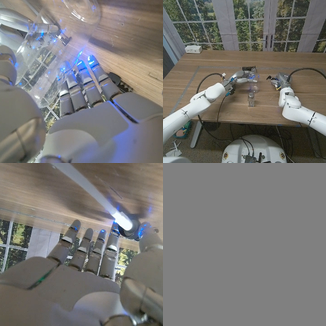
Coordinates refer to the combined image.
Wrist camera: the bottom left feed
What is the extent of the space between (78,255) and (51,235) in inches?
19.73

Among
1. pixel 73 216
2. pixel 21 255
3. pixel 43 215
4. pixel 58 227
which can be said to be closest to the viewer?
pixel 73 216

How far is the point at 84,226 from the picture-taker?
0.916ft

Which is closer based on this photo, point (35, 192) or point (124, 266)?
point (35, 192)

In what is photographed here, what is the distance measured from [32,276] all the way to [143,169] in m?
0.099

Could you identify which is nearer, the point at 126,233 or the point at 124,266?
the point at 126,233

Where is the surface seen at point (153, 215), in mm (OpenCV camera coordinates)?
(93, -36, 116)

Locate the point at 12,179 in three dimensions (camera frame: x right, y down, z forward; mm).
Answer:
(-81, -73, 151)

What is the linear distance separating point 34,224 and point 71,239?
429 millimetres

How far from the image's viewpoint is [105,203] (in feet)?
0.396

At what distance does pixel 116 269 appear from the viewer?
52.0cm

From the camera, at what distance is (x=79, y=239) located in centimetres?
56.8

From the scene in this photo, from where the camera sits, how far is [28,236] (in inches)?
24.73

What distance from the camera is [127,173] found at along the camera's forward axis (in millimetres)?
74

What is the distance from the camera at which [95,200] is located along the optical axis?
13.0cm

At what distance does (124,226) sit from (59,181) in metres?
0.085

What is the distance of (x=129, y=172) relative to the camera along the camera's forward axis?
0.236 ft
